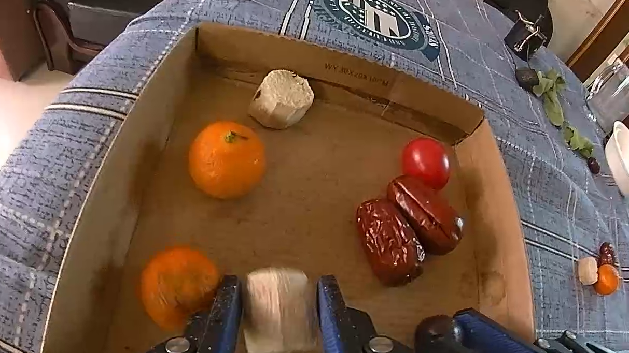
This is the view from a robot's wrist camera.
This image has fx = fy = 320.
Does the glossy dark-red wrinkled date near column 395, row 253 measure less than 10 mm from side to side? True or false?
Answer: false
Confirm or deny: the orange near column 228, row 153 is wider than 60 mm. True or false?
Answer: false
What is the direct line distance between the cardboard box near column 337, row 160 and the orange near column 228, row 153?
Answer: roughly 71 mm
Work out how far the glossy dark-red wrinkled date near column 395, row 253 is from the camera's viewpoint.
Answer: roughly 135 mm
